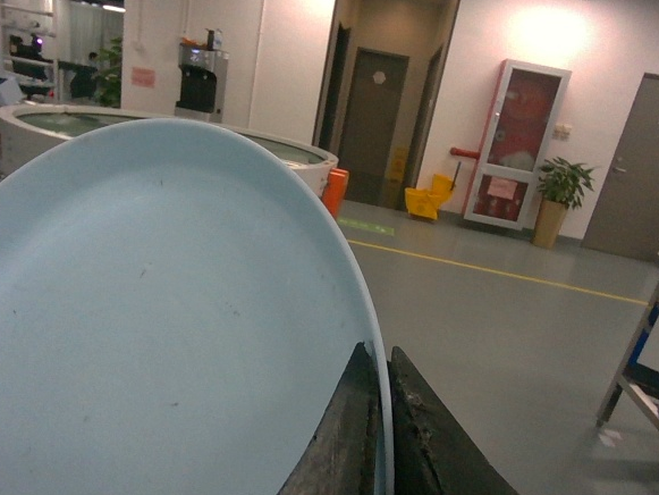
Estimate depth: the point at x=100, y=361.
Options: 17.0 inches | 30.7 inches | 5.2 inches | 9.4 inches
5.2 inches
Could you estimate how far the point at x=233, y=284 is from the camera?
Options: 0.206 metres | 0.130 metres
0.130 metres
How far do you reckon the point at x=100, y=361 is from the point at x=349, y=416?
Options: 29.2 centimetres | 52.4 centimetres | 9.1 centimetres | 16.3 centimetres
9.1 centimetres
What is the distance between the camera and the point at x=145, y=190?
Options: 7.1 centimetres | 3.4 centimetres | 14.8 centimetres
14.8 centimetres
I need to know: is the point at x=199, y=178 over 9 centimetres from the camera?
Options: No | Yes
Yes
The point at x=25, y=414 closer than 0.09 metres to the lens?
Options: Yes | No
No
